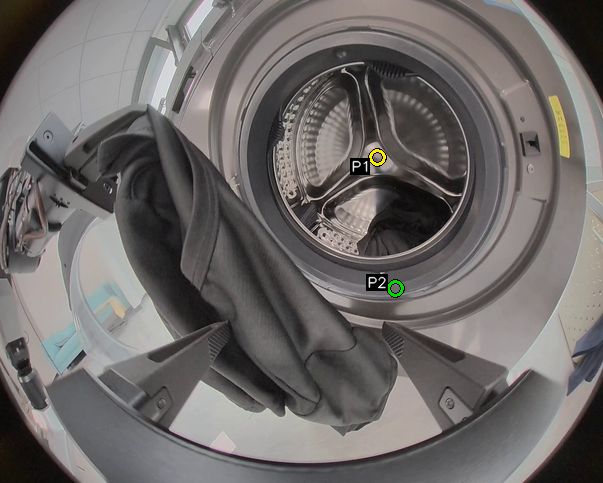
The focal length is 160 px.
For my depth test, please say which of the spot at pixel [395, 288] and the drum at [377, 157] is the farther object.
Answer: the drum at [377, 157]
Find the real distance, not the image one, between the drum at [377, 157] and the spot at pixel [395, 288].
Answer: 32.1 cm
